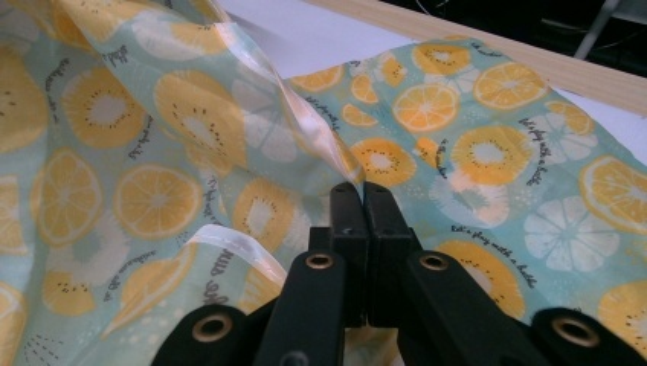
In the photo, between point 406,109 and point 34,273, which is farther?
point 406,109

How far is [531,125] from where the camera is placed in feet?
0.693

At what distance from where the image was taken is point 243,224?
0.594 feet

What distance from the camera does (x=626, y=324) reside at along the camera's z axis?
14.2cm

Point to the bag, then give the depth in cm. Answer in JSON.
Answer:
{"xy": [472, 153], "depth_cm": 21.1}

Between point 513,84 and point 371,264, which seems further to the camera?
point 513,84

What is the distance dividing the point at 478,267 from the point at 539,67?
0.784ft

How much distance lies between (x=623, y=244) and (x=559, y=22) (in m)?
1.949

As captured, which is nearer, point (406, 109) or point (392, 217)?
point (392, 217)

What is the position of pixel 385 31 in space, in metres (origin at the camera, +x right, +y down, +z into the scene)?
(0.066, -0.161, 0.351)

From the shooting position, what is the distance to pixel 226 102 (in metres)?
0.147

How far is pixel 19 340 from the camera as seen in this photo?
0.154m

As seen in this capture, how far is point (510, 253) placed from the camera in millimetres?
170

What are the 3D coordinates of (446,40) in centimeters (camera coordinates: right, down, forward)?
(10.9, -12.6, 29.2)

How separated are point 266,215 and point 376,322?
10.3 cm

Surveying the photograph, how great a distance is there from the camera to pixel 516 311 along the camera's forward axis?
0.156 m

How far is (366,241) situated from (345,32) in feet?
1.070

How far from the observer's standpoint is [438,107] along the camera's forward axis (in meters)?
0.248
